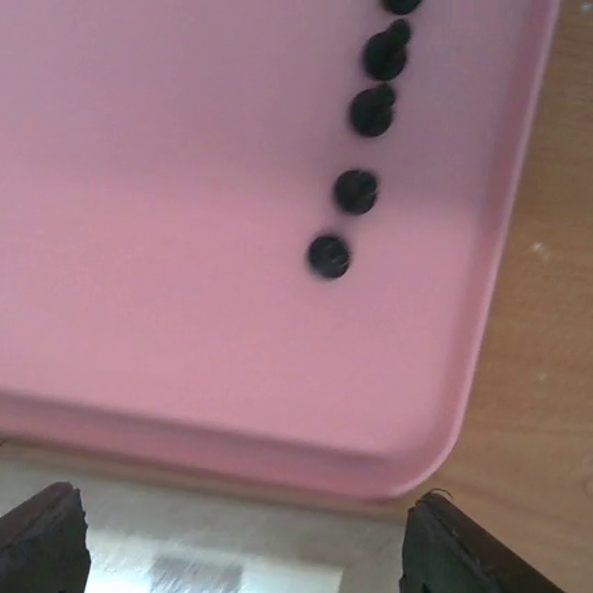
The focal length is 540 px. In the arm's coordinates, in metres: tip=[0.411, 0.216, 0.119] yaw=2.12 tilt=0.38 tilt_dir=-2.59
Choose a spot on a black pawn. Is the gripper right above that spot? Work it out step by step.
Black pawn: pixel (385, 58)
Going straight down, the gripper lands at: (251, 403)
Gap right in the picture ≈ 0.043 m
Gap up in the picture ≈ 0.118 m
Picture right, in the arm's axes = (cos(yaw), sin(yaw)) = (cos(2.12), sin(2.12)) = (-0.522, 0.853)
Picture up, in the arm's axes = (-sin(yaw), cos(yaw)) = (-0.853, -0.522)
Move = gap right * picture right + gap up * picture up = 0.043 * (-0.522, 0.853) + 0.118 * (-0.853, -0.522) = (-0.123, -0.025) m
Goal = tip + move = (0.411, 0.216) + (-0.123, -0.025) = (0.288, 0.191) m
Length of the move = sqrt((-0.123)^2 + (-0.025)^2) = 0.126 m
Lined up (within 0.02 m)? 0.126 >= 0.02, so no
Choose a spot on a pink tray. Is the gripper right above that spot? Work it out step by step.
Pink tray: pixel (76, 200)
Going straight down, the gripper lands at: (251, 403)
Gap right in the picture ≈ -0.063 m
Gap up in the picture ≈ 0.073 m
Picture right, in the arm's axes = (cos(yaw), sin(yaw)) = (cos(2.12), sin(2.12)) = (-0.522, 0.853)
Picture up, in the arm's axes = (-sin(yaw), cos(yaw)) = (-0.853, -0.522)
Move = gap right * picture right + gap up * picture up = -0.063 * (-0.522, 0.853) + 0.073 * (-0.853, -0.522) = (-0.029, -0.092) m
Goal = tip + move = (0.411, 0.216) + (-0.029, -0.092) = (0.382, 0.124) m
Length of the move = sqrt((-0.029)^2 + (-0.092)^2) = 0.096 m
Lined up (within 0.02 m)? 0.096 >= 0.02, so no
